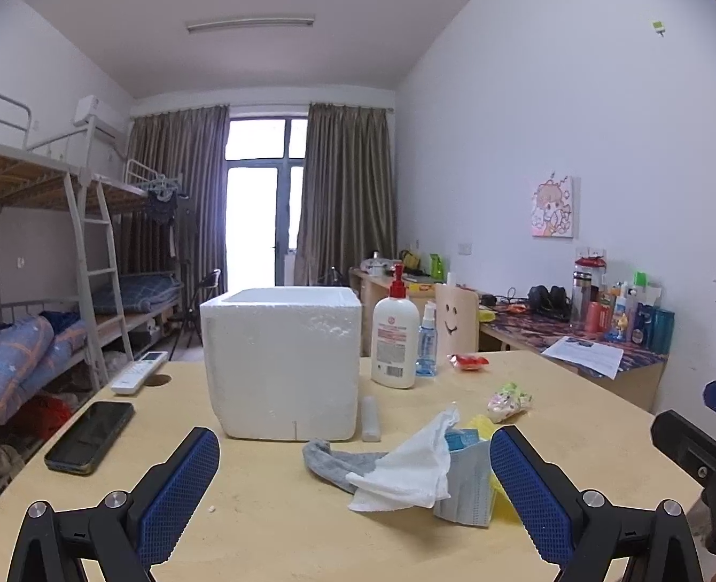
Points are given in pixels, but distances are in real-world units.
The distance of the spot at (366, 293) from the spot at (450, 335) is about one hundred sixty-three centimetres.
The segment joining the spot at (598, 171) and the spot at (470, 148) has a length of one hundred nineteen centimetres.
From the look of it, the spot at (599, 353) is seventy-one centimetres from the camera.
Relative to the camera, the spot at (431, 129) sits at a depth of two hundred seventy-four centimetres.
